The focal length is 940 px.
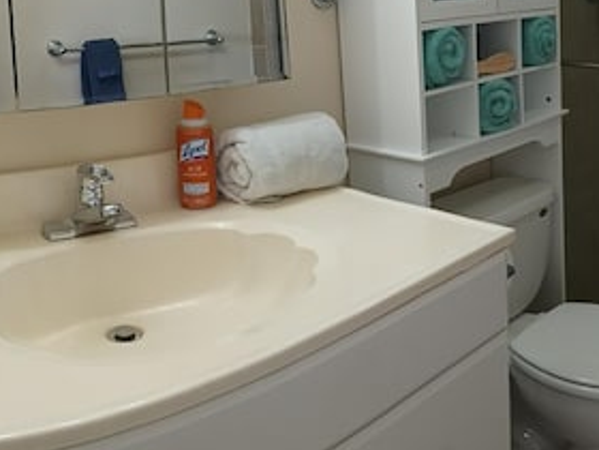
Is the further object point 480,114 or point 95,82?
point 480,114

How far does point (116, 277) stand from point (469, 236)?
0.56m

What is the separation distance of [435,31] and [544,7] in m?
0.43

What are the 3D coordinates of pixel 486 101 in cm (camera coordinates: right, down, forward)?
(40, -26, 197)

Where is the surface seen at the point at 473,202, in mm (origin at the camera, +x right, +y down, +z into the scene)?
(393, -50, 2101)

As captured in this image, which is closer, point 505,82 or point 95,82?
point 95,82

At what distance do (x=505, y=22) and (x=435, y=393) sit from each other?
99cm

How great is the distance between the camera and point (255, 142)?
1671mm

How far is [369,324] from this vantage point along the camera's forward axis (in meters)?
1.22

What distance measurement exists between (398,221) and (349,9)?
539 millimetres

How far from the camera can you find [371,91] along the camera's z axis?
1.87m

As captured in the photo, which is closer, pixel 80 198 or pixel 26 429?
pixel 26 429

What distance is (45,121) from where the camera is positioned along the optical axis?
1.58 meters

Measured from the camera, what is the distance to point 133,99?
5.37ft

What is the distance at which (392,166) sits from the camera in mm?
1871

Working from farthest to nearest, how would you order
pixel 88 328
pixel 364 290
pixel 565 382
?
pixel 565 382 > pixel 88 328 > pixel 364 290

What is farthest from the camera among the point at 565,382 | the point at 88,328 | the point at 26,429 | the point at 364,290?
the point at 565,382

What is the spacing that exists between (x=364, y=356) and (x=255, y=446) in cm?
20

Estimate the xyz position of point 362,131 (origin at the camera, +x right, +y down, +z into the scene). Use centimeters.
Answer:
(13, -19, 192)

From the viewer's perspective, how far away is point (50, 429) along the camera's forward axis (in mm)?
932

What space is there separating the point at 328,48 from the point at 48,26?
59 cm

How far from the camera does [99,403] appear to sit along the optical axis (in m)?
0.97

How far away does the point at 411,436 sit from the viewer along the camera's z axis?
52.1 inches
